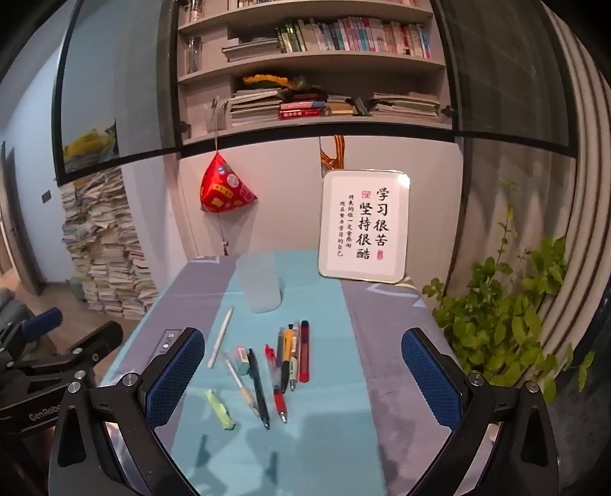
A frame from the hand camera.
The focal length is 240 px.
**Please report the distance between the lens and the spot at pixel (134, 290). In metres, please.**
1.065 metres

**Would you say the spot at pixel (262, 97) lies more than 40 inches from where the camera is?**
No

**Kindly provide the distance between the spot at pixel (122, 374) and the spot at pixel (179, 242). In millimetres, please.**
622 millimetres

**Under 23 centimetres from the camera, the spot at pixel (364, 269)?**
No

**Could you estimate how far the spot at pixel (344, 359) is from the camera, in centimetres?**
32.0 centimetres

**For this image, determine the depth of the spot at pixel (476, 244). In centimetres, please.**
76.9 centimetres

